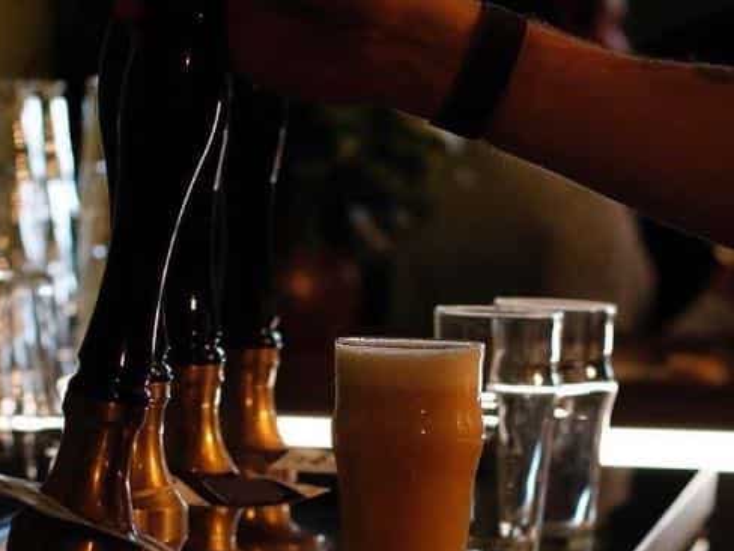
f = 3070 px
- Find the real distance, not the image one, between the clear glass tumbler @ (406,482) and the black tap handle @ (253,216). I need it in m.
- Around 0.247 metres.
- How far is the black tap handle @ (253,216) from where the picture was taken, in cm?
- Roughly 177.5 centimetres from the viewpoint.
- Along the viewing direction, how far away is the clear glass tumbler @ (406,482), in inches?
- Approximately 63.2 inches.
